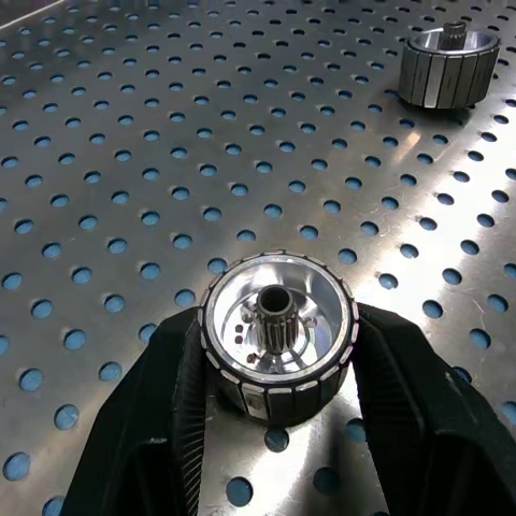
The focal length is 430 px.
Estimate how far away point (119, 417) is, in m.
0.069
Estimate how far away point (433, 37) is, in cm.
20.3
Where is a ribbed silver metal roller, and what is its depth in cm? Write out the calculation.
Location: (448, 61)
Edges: (436, 108), (458, 21)
Apparent size = sqrt((458 - 436)^2 + (108 - 21)^2) = 90 px
Actual size ≈ 4.1 cm
Depth = focal length * actual size / apparent size = 430 * 4.1 / 90 = 19.6 cm
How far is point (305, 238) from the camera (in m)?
0.157
